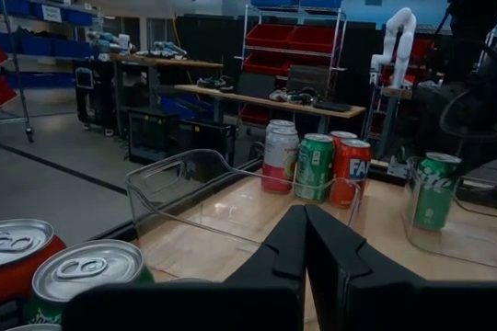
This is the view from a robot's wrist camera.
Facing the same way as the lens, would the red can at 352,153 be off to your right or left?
right
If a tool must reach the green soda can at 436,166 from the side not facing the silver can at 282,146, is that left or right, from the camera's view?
right
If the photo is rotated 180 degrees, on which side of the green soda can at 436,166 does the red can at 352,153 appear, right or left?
right
